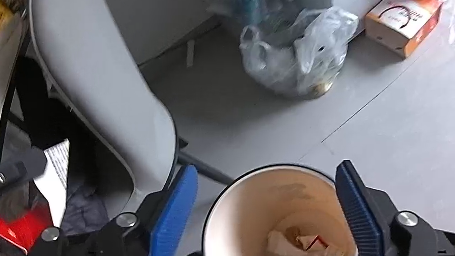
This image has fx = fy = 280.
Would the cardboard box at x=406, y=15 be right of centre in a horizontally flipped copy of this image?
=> no
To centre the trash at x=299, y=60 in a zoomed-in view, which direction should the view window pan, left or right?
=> right
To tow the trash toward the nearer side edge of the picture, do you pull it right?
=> yes
